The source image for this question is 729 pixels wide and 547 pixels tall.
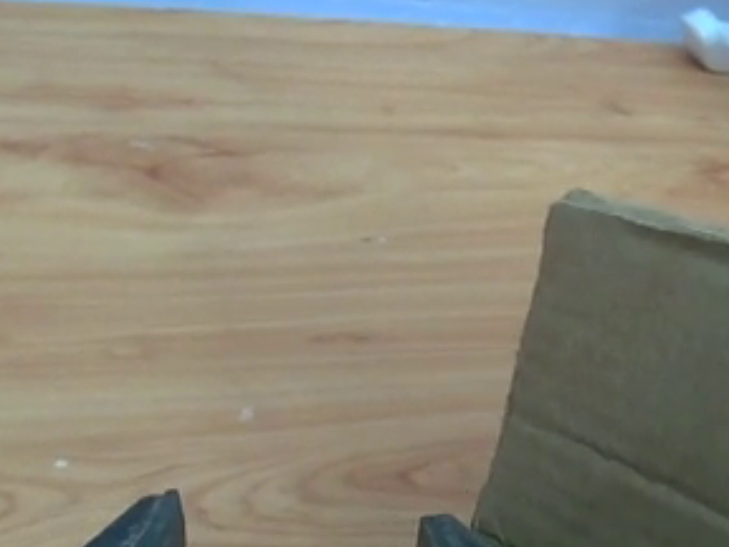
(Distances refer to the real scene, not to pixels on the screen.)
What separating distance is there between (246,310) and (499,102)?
0.806 ft

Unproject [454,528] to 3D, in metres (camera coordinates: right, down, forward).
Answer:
(0.012, 0.034, 0.130)

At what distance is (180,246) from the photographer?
0.389 metres

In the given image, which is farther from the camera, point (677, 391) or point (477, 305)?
point (477, 305)

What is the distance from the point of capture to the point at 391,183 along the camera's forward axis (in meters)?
0.464

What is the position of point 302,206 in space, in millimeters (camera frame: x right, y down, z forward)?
(-27, -28, 433)

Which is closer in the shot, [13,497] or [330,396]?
[13,497]

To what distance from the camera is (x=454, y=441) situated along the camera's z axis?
0.343m

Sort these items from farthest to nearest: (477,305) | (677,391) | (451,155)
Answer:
1. (451,155)
2. (477,305)
3. (677,391)

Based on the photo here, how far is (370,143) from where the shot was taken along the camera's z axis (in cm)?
48.9

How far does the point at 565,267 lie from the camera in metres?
0.143

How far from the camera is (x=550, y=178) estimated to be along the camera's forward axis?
0.506 metres

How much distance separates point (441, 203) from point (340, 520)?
198 mm

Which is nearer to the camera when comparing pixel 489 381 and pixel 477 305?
pixel 489 381

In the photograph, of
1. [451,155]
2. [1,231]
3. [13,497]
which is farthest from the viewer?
[451,155]

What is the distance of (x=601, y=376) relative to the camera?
0.137 metres

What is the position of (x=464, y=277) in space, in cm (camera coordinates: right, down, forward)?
(4.1, 0.2, 42.2)

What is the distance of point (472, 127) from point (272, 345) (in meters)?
0.215

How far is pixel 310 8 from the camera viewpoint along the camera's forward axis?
59.0cm

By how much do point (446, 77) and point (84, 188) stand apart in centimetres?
23.7

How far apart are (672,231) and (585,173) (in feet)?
1.306

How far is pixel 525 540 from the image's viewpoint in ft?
0.469

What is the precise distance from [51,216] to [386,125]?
0.612 ft
